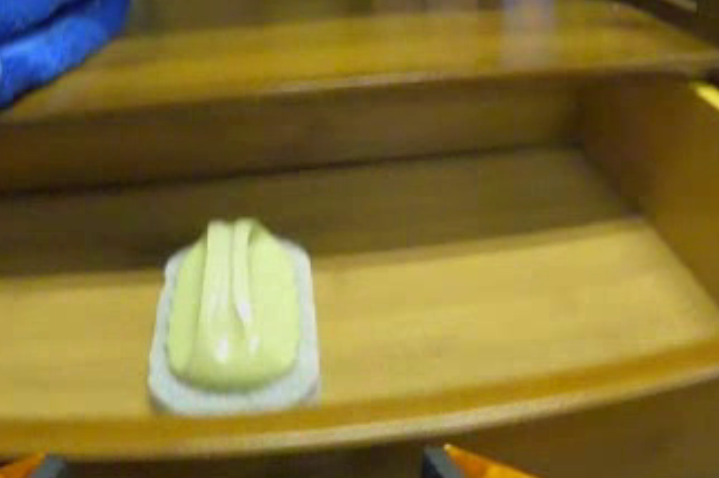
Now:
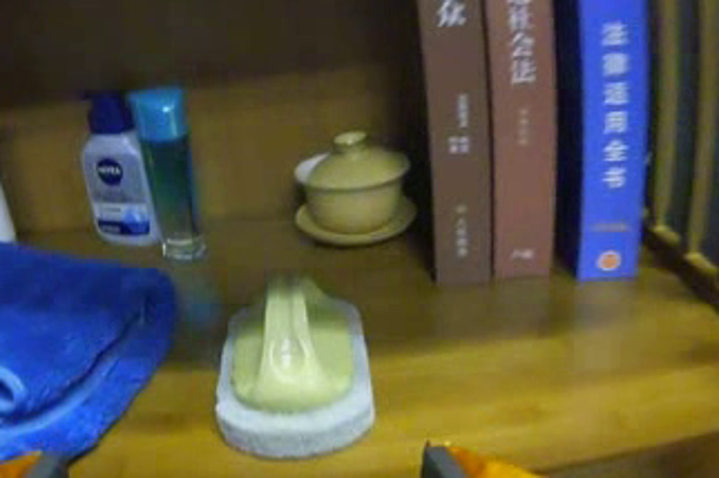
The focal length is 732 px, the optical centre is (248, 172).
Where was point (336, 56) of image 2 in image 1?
out of view
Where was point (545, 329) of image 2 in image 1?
[476, 8]
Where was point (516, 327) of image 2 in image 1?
[449, 7]
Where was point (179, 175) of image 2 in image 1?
out of view
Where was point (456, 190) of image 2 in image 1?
out of view
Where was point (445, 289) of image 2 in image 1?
out of view
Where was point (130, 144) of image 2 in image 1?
out of view
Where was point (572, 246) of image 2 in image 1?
out of view
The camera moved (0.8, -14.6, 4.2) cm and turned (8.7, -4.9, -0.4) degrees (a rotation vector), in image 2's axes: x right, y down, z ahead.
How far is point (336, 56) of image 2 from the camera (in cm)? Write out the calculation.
In image 1: out of view, so can't triangulate
Estimated depth ≈ 55.4 cm
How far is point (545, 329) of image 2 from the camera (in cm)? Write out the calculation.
In image 1: (476, 8)
Lens distortion: too large to triangulate
Estimated depth ≈ 37.0 cm
